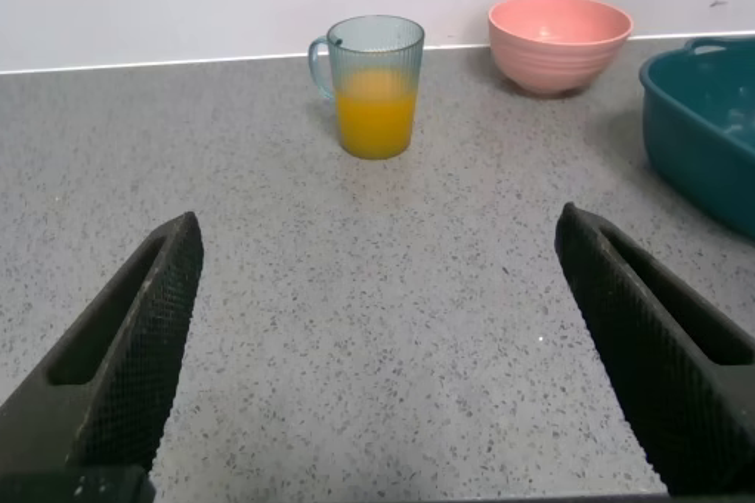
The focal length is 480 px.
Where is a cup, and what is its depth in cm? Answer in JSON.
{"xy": [374, 86], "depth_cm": 40.4}
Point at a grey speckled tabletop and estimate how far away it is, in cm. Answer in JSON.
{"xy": [324, 275], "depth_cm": 35.7}
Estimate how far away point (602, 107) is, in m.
0.515
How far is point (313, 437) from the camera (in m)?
0.270
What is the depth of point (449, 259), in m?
0.363
